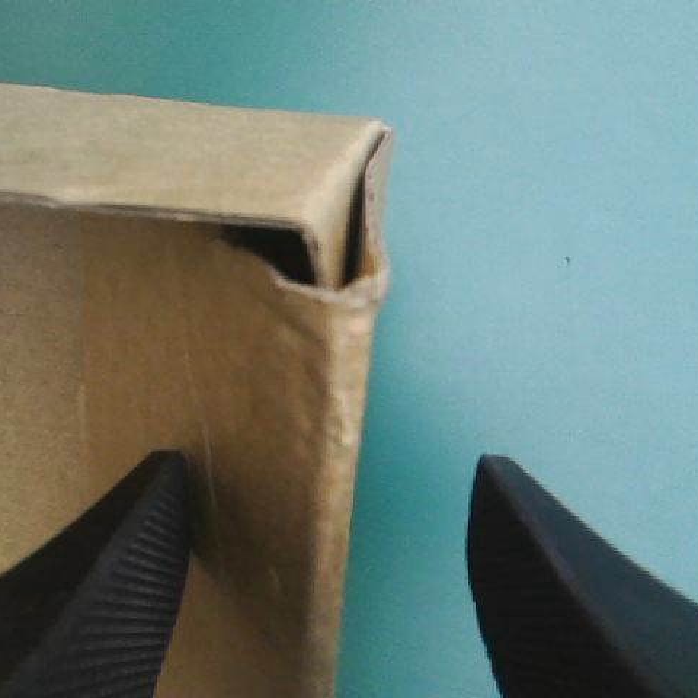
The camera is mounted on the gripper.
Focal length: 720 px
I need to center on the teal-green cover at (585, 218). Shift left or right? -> From what I can see, right.
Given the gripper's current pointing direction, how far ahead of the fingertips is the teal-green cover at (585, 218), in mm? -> 142 mm ahead.
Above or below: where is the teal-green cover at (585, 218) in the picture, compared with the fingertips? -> The teal-green cover at (585, 218) appears above the fingertips in the picture.
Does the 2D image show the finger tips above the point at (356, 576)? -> Yes.
